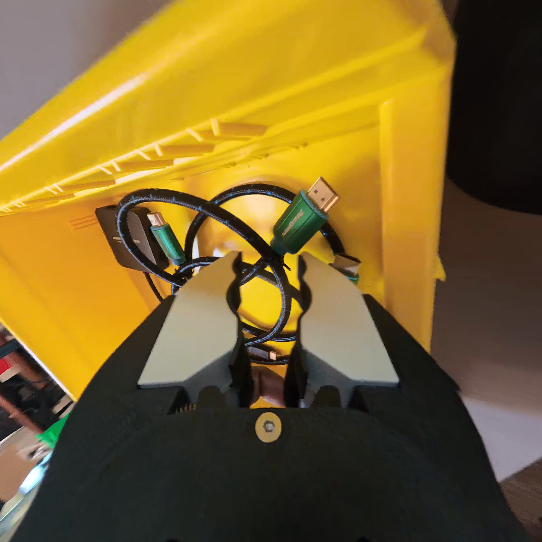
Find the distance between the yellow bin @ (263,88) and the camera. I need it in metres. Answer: The depth is 0.046 m.
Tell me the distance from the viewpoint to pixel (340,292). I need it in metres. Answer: It's roughly 0.094 m from the lens.
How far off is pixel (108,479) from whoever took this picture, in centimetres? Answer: It's roughly 4.2 cm from the lens.
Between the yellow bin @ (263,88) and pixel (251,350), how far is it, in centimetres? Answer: 21.0 cm or so.
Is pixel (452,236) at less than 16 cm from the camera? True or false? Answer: true
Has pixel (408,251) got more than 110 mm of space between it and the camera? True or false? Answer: false
